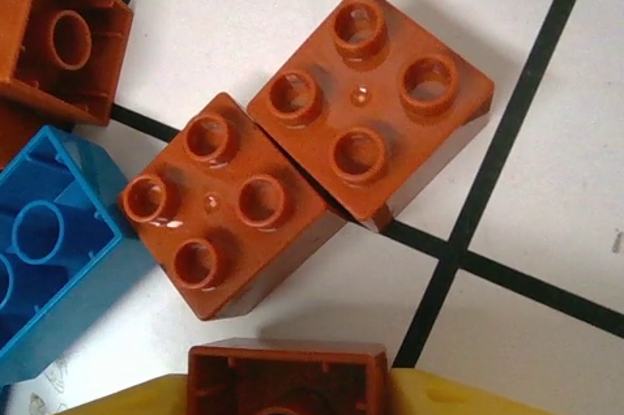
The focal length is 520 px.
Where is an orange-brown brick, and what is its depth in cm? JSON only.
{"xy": [375, 103], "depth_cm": 8.9}
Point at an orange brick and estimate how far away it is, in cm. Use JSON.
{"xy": [38, 35], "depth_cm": 11.0}
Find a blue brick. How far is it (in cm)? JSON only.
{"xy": [41, 253], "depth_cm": 10.7}
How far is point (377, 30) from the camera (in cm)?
8.6
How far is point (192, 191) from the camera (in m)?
0.097
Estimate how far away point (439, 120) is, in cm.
8.5
